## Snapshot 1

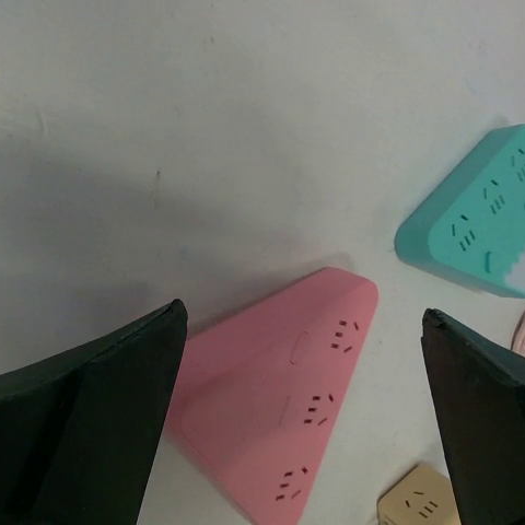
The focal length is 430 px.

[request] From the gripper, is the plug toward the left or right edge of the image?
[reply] right
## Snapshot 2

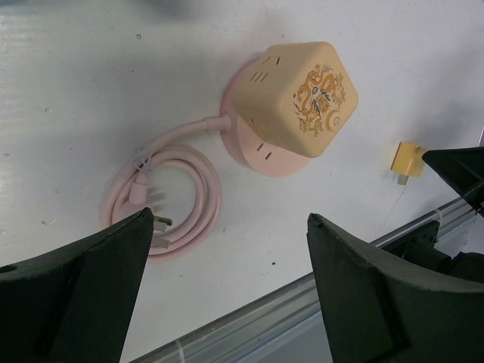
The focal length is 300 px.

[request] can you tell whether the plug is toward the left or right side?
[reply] right
